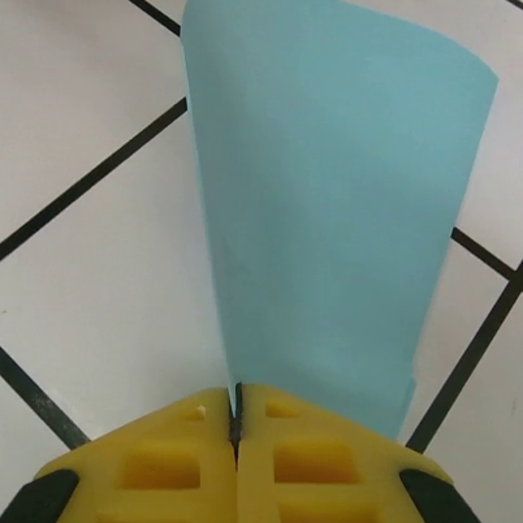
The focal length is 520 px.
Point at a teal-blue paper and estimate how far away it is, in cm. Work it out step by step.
Location: (340, 112)
Edge pixels: (198, 159), (451, 227)
Size in the image = √((451 - 198)² + (227 - 159)²) = 262 px
Actual size ≈ 7.1 cm
Distance = focal length · actual size / size in the image = 520 · 7.1 / 262 = 14.1 cm
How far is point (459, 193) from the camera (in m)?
0.143
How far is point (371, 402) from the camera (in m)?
0.115
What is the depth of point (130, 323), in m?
0.118
